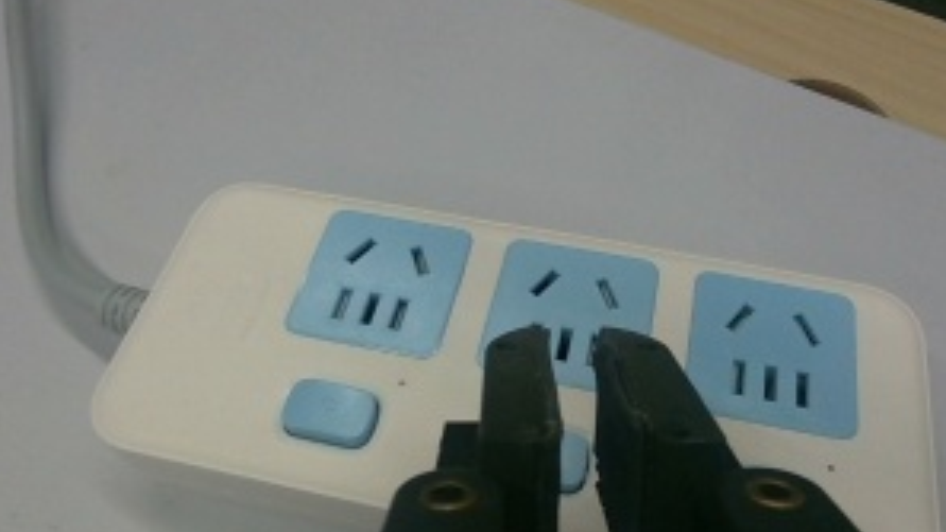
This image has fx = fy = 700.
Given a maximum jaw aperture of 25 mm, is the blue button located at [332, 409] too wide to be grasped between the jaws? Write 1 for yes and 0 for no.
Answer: 0
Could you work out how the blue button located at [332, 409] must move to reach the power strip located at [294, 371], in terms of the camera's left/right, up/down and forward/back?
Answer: 9 mm left, 7 mm up, 6 mm forward
